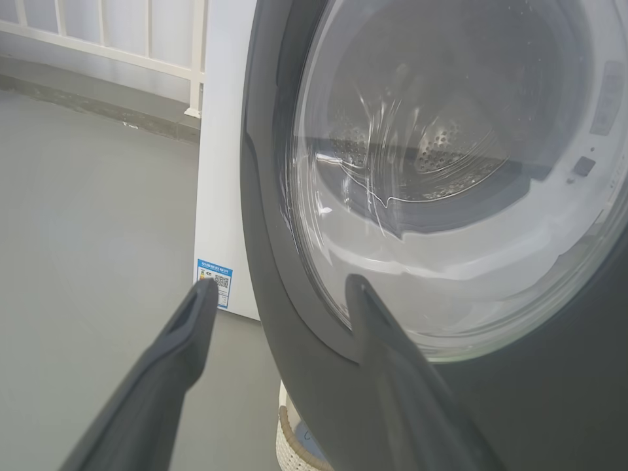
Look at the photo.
**Point (193, 415) further away than point (193, 40)?
[a] No [b] Yes**
[a]

**Under 0.8 meters from the camera, point (89, 295)?
[a] No [b] Yes**
[b]

**Is point (131, 191) further back in the scene than point (198, 256)?
[a] No [b] Yes**
[b]

